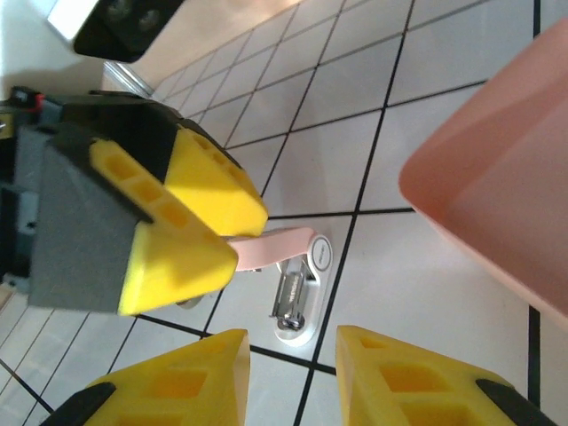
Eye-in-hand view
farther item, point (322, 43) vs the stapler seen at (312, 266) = Point (322, 43).
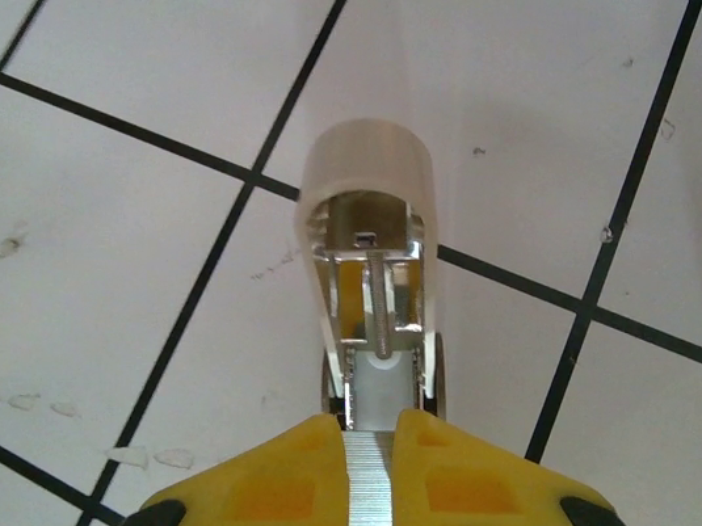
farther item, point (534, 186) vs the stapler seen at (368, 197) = Point (534, 186).
